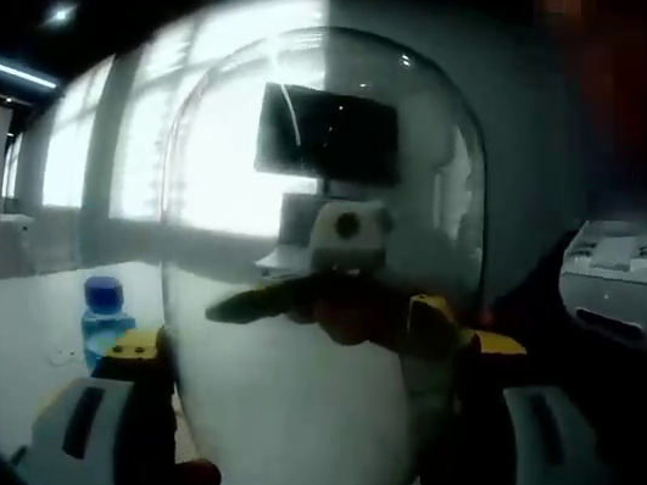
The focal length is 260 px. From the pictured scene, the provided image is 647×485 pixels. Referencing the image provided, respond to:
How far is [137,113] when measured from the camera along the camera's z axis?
62.57 inches

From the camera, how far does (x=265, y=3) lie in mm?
1312

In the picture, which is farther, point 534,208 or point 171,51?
point 171,51

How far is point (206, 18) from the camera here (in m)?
1.422

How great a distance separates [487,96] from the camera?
3.304 feet

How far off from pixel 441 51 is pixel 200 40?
1.831 meters

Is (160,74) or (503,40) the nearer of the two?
(503,40)

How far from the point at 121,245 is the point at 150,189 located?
59.9 centimetres

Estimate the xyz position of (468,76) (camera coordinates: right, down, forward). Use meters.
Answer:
(0.813, -0.891, 1.028)

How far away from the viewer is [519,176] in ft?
3.245

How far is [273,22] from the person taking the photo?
130.5 centimetres

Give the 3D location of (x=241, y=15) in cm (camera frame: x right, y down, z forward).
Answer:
(-64.3, -177.5, 135.5)

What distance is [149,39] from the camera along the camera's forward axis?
1573 millimetres

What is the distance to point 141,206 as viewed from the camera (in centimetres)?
157.8

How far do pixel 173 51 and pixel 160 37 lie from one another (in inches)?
19.04

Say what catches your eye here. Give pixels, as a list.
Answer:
- Mizone bottle (104, 319)
- clear dome cover (323, 241)
- white table (6, 328)

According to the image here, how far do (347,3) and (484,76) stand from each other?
1.046m
